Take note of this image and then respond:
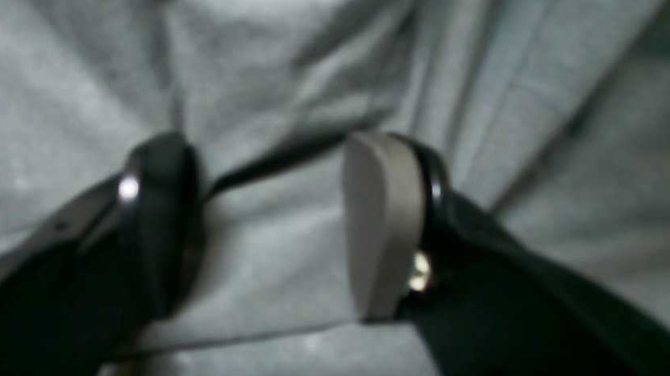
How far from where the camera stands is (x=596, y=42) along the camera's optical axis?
4.39 inches

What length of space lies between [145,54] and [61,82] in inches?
0.91

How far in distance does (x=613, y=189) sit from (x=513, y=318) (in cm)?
6.7

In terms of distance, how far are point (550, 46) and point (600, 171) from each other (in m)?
0.034

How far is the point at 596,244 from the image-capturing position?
4.78 inches

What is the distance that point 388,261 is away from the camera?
0.084 metres

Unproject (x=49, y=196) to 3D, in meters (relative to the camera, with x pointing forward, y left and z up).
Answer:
(0.101, 0.072, -0.002)

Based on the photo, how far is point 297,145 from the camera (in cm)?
10.9

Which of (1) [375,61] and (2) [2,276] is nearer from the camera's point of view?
(2) [2,276]

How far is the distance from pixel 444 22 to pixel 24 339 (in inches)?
4.29

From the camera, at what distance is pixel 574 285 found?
0.068m

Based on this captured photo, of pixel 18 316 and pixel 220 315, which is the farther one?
pixel 220 315

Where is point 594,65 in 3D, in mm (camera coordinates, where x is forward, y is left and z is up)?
(112, -60, 29)

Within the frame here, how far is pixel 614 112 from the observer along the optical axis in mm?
121

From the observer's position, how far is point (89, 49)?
10.1 cm

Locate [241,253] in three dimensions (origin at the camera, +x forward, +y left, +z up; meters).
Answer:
(0.106, 0.023, -0.016)

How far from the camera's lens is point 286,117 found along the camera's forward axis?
0.105 metres

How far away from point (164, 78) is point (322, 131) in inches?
1.64

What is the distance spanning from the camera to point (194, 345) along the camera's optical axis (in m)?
0.101

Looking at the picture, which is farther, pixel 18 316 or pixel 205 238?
pixel 205 238
